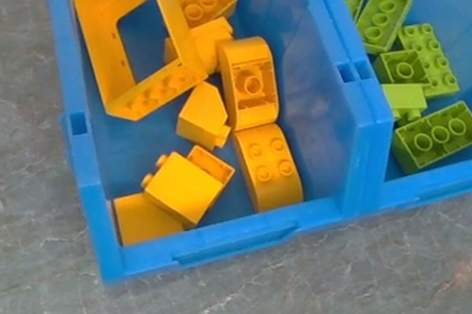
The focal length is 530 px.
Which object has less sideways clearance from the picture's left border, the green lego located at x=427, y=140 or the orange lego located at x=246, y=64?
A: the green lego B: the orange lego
B
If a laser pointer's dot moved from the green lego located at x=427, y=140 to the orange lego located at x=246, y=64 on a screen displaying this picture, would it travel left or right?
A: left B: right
A
